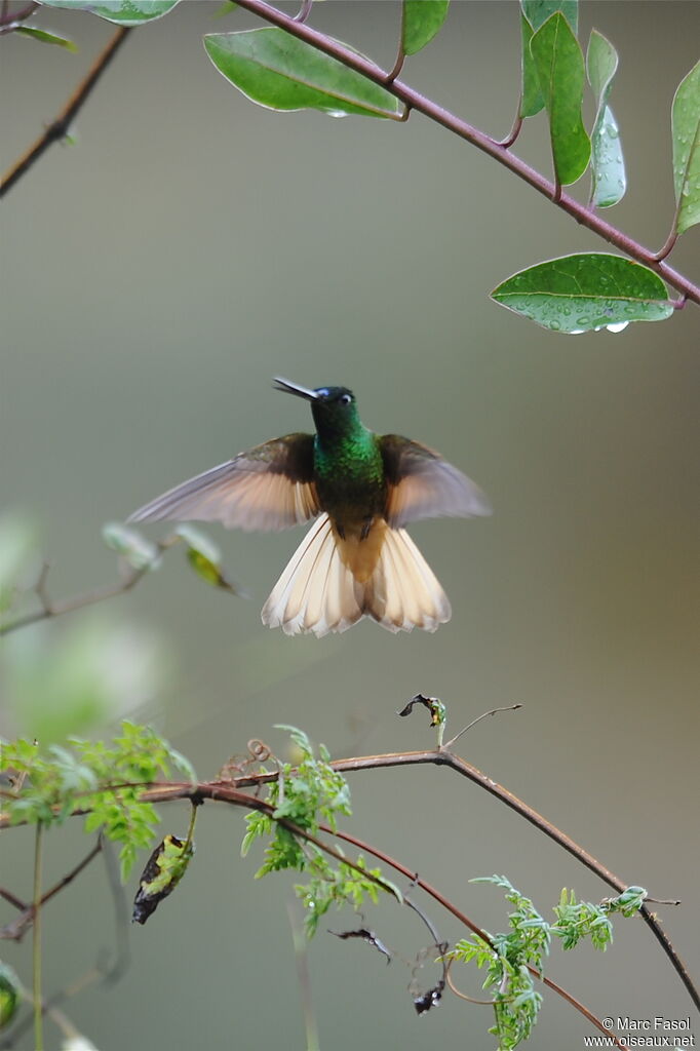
Depth reading at the hovering hummingbird located at <347, 522> in centimetres? Reply in plain English. Answer: The hovering hummingbird located at <347, 522> sits 60.7 centimeters from the camera.
Actual length of the green leaf located at <295, 75>, please. [centimetres] Reply in plain English. Answer: At its longest, the green leaf located at <295, 75> measures roughly 6.1 centimeters.
Looking at the leafy sprig located at <308, 812>, how wide is it in centimetres? Reply in plain English. Answer: Measured across, the leafy sprig located at <308, 812> comes to 3.2 centimeters.
Along the viewing direction, how far away is the green leaf located at <295, 75> in centimetres? Reply in plain English. Answer: The range from the camera to the green leaf located at <295, 75> is 45.5 centimeters.
Can you tell whether the hovering hummingbird located at <347, 522> is broader than 20 centimeters? Write 1 for yes and 0 for no. Answer: 0
For this image, determine the depth of the leafy sprig located at <308, 812>. [centimetres] Reply in plain English. Answer: The estimated depth of the leafy sprig located at <308, 812> from the camera is 42.5 centimeters.
